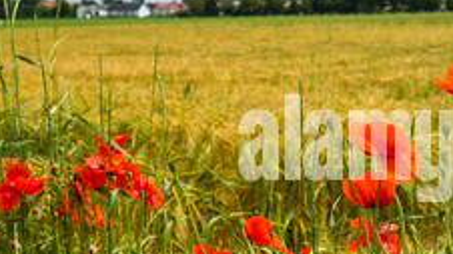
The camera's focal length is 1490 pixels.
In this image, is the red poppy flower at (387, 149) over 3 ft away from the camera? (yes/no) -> Yes
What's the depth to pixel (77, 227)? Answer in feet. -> Around 7.0 ft
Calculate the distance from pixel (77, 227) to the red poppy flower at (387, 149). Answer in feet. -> Around 2.5 ft
